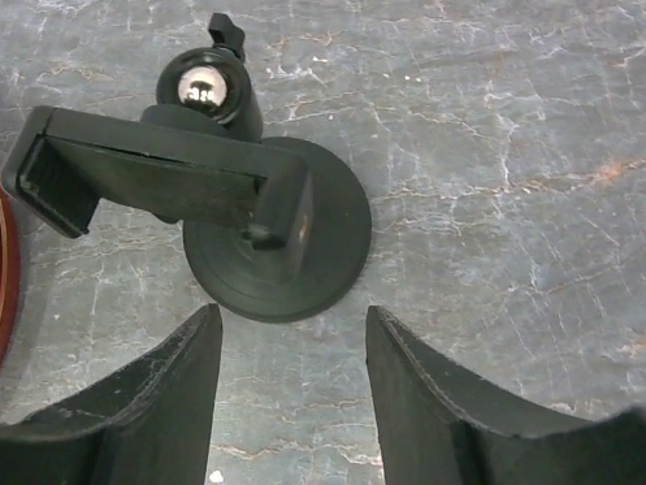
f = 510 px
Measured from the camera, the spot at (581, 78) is 32.5 cm away.
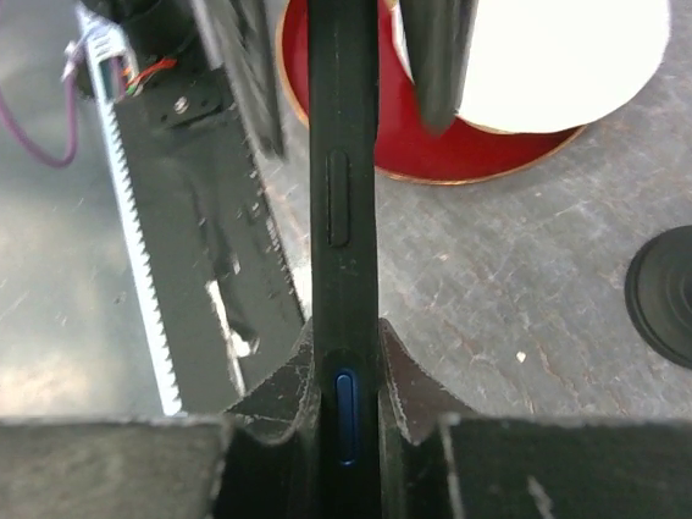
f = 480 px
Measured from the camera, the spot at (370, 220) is 8.9 cm away.
